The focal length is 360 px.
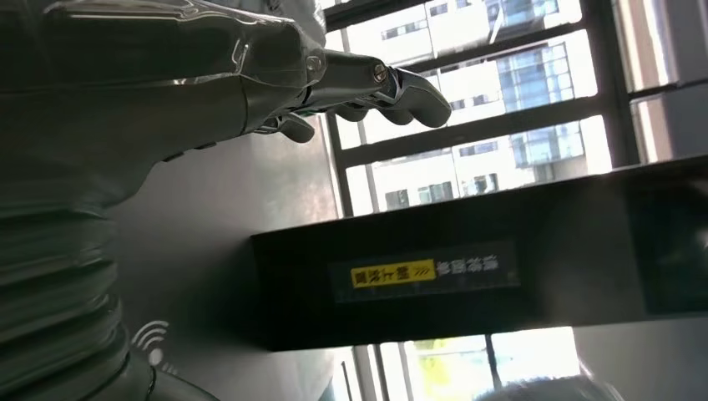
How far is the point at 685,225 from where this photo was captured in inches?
7.80
